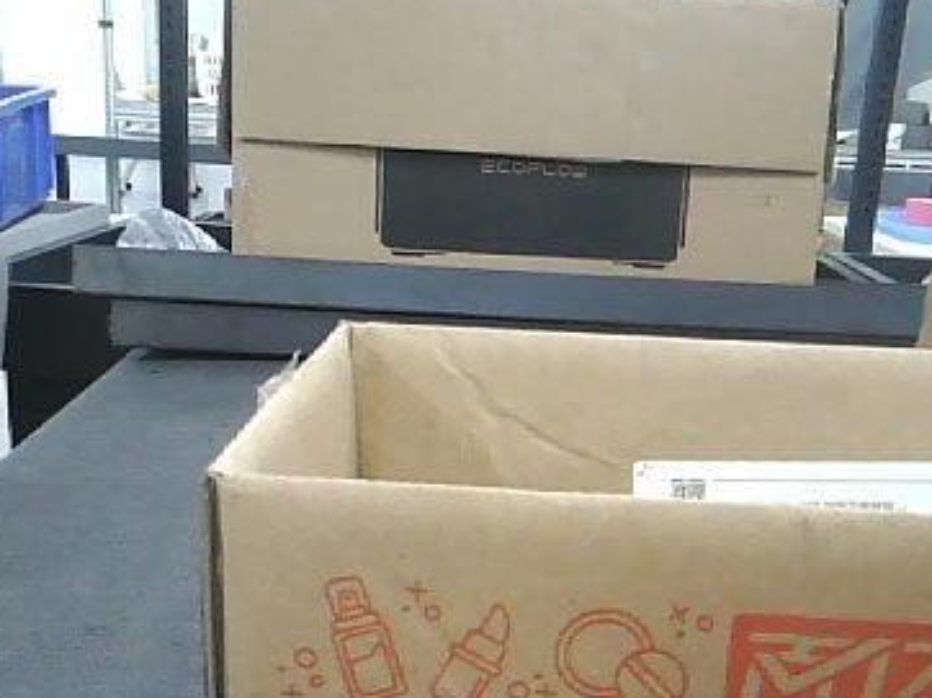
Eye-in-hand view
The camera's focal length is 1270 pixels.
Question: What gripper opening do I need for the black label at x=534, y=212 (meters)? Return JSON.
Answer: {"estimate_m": 0.074}

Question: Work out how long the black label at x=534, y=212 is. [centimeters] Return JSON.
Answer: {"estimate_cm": 24.9}

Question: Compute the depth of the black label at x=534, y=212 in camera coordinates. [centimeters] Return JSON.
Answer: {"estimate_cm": 101.3}

